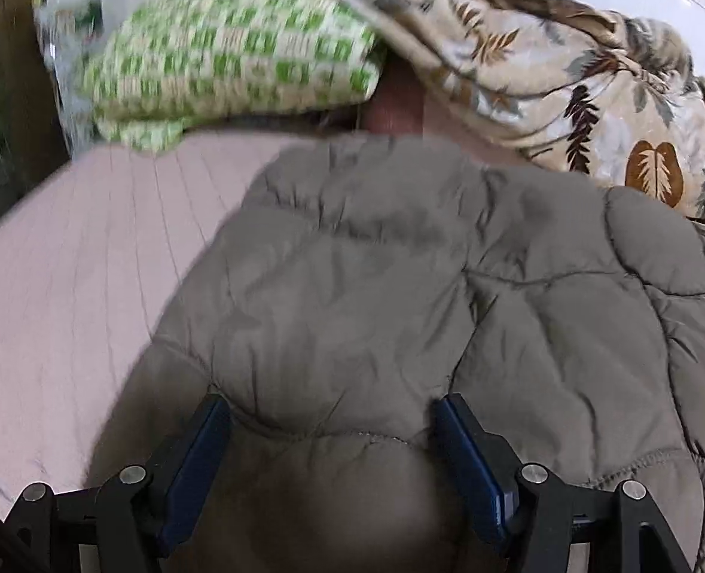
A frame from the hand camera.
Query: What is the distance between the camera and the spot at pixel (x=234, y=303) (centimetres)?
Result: 14.7 centimetres
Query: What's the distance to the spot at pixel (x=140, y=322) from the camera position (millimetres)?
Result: 247 millimetres
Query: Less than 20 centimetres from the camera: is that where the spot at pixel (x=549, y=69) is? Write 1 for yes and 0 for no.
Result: 0
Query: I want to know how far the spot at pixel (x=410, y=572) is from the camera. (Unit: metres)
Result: 0.079 metres
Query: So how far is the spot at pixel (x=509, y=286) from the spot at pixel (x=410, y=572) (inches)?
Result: 4.6 inches
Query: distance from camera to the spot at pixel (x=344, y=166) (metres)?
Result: 0.193 metres
